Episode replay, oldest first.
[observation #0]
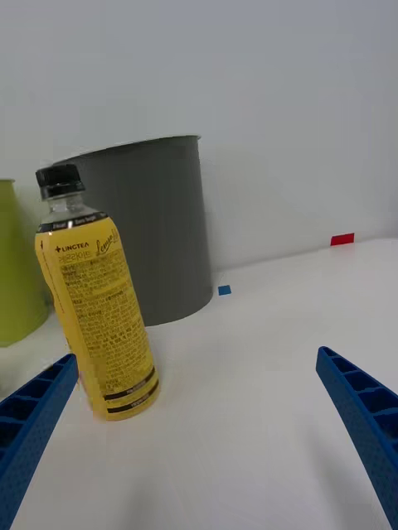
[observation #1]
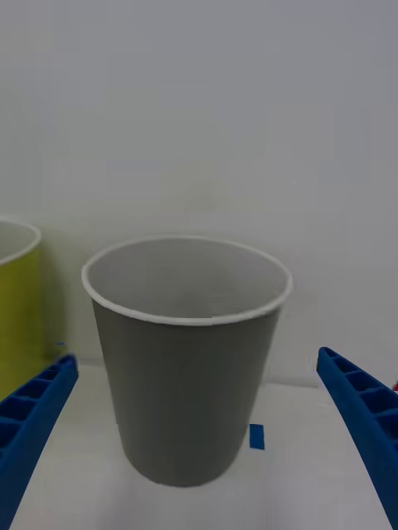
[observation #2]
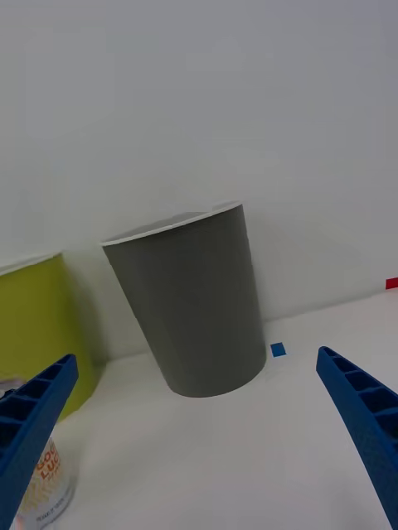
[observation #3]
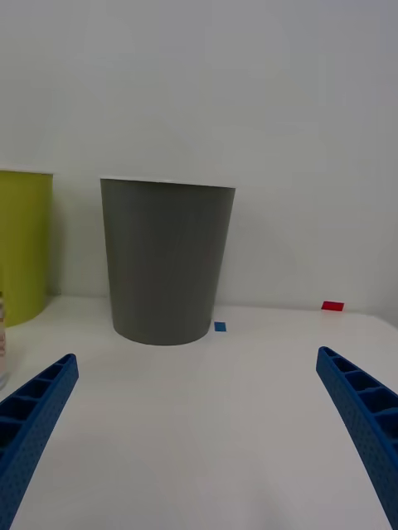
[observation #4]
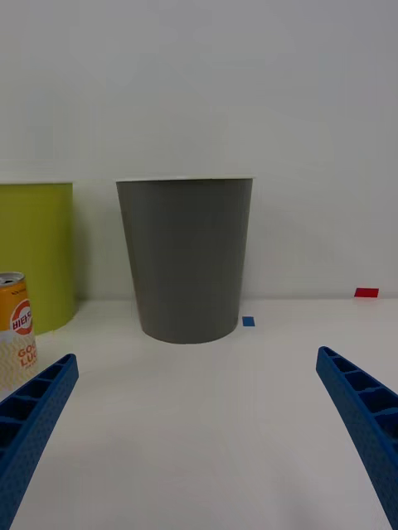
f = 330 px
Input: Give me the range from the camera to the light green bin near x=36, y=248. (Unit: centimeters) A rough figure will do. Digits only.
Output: 46
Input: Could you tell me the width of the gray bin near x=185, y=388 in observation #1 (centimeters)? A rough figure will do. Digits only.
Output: 17
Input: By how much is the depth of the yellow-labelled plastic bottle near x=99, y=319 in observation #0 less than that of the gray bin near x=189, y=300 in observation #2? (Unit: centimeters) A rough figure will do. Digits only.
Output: 14
